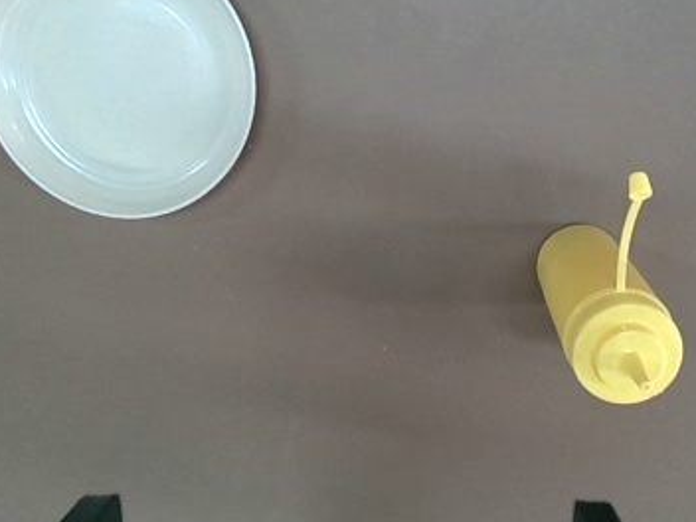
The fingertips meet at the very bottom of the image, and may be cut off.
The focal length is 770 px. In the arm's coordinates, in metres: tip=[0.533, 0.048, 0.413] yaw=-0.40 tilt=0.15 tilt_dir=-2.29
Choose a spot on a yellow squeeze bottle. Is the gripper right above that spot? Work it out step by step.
Yellow squeeze bottle: pixel (617, 331)
Going straight down, the gripper lands at: (410, 175)
Error right in the picture ≈ 0.117 m
Error up in the picture ≈ -0.057 m
Picture right, in the arm's axes = (cos(yaw), sin(yaw)) = (cos(-0.40), sin(-0.40)) = (0.921, -0.389)
Picture up, in the arm's axes = (-sin(yaw), cos(yaw)) = (0.389, 0.921)
Move = error right × picture right + error up × picture up = 0.117 × (0.921, -0.389) + (-0.057) × (0.389, 0.921) = (0.086, -0.098) m
New position = tip + move = (0.533, 0.048) + (0.086, -0.098) = (0.619, -0.050) m
Distance to move = √(0.086² + (-0.098)²) = 0.130 m
Lined up (within 0.02 m)? 0.130 ≥ 0.02, so no
